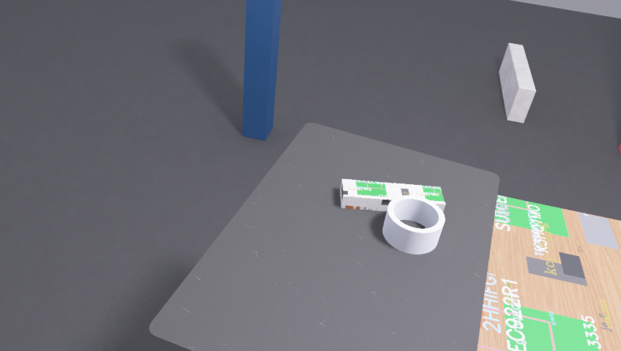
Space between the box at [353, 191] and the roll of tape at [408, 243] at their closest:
8 mm
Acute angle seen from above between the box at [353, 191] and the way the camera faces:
86°
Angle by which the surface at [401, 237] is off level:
90°
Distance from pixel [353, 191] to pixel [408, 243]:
144 mm
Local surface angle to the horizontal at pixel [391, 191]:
0°
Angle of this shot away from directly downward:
54°
